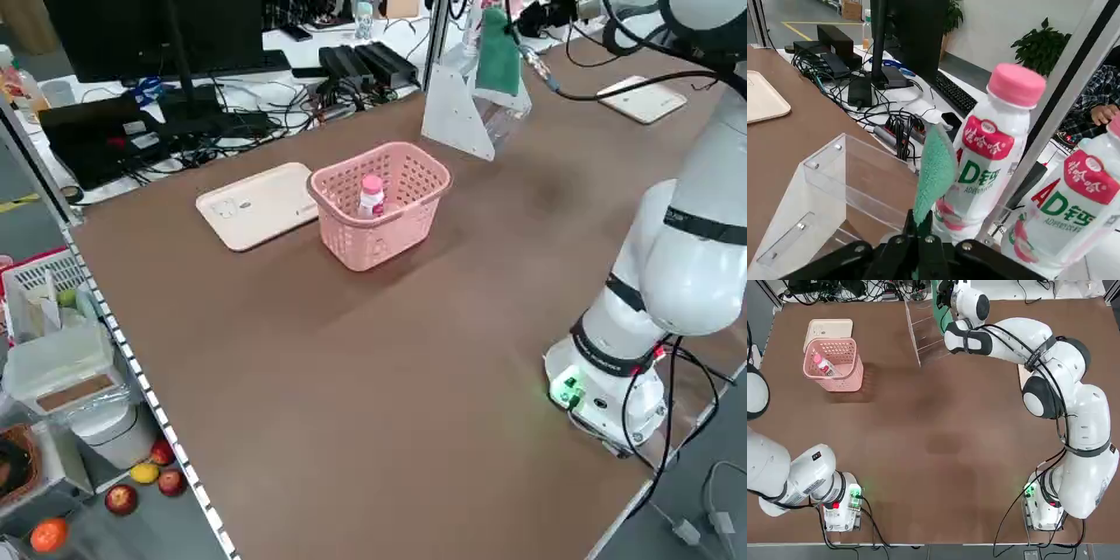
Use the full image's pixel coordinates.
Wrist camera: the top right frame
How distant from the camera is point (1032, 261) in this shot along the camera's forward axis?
0.731ft

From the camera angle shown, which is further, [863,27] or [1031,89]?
[863,27]

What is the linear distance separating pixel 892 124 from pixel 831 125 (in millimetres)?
180

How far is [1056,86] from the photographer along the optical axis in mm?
268

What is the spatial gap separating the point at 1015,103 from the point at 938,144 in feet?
0.206

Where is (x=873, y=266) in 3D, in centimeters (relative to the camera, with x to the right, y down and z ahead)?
(-2.2, 4.6, 8.2)

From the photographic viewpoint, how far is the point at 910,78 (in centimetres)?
107.7

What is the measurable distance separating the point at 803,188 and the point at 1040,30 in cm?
320.0

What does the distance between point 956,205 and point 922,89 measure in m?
0.840

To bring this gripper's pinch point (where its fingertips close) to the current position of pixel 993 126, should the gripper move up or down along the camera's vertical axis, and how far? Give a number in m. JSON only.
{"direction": "up", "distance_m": 0.065}

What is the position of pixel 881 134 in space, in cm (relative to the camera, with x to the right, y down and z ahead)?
(-16.0, -2.1, 67.7)

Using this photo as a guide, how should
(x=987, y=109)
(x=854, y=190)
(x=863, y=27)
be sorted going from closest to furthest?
(x=987, y=109) → (x=854, y=190) → (x=863, y=27)

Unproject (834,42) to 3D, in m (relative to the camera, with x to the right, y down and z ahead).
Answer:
(-0.414, -0.410, 0.931)

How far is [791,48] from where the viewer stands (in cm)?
101.4

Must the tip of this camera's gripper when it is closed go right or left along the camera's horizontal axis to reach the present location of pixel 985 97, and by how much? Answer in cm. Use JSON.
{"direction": "right", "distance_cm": 4.9}

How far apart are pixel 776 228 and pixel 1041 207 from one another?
297 millimetres

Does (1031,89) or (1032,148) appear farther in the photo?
(1032,148)

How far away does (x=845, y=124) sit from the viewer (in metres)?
0.689

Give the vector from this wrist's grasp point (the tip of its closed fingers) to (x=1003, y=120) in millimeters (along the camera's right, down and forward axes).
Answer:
(60, -70, 13)

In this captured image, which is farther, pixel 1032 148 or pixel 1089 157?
pixel 1032 148

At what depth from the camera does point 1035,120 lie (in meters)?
0.298

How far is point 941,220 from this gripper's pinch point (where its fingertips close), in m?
0.095

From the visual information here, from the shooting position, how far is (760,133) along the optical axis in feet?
1.896

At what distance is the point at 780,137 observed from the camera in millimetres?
583

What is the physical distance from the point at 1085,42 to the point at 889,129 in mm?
538

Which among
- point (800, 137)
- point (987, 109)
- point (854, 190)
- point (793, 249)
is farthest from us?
point (800, 137)

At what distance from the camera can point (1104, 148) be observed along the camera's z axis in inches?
6.48
